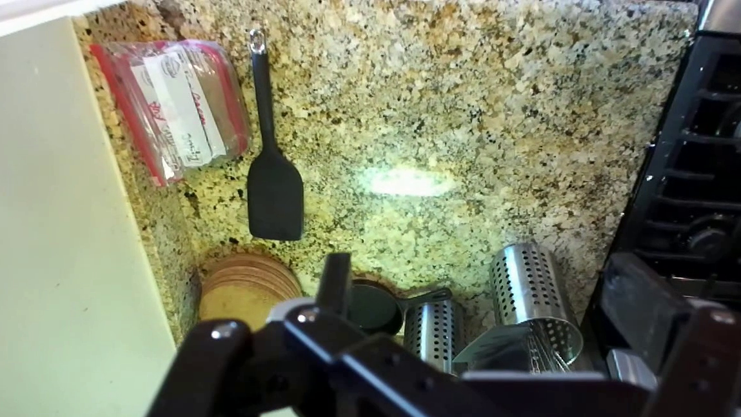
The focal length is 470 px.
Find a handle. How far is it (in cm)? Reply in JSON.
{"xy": [256, 34], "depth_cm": 64.0}
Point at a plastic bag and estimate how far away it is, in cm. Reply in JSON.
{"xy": [173, 78], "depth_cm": 61.7}
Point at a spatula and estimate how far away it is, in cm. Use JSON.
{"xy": [273, 179], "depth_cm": 76.8}
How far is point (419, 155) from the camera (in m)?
0.73
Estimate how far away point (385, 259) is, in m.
0.86
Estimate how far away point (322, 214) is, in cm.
81.1
